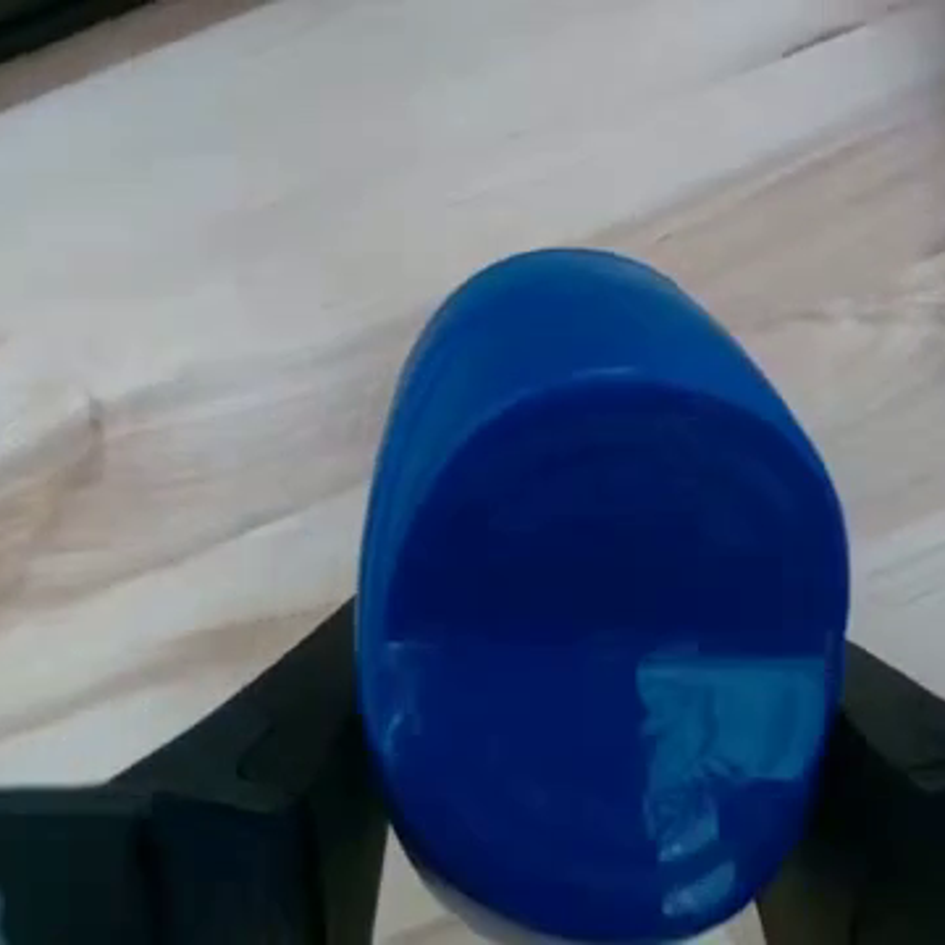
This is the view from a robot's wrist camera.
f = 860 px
move to the blue bottle at (607,560) in tool frame ... right 0.2 cm / up 2.5 cm / back 3.2 cm
